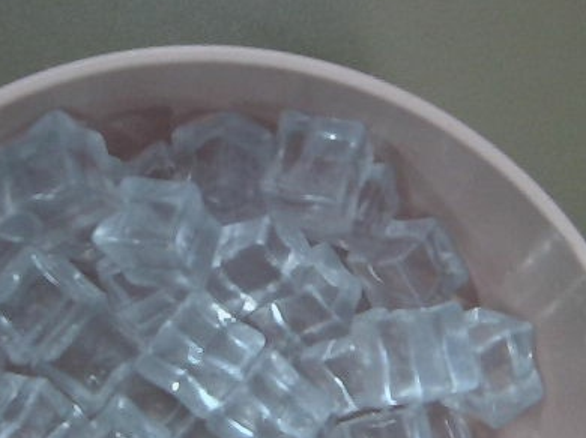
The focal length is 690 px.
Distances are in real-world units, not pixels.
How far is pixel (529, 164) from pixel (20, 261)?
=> As the crow flies, pixel (529, 164) to pixel (20, 261) is 17.6cm.
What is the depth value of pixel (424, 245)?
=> The camera depth at pixel (424, 245) is 19.2cm.
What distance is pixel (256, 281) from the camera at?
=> The estimated depth of pixel (256, 281) from the camera is 18.3cm.
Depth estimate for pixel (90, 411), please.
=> The camera sees pixel (90, 411) at a depth of 18.5cm.
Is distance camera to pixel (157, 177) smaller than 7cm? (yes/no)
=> no
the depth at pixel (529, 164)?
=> The camera depth at pixel (529, 164) is 25.1cm.
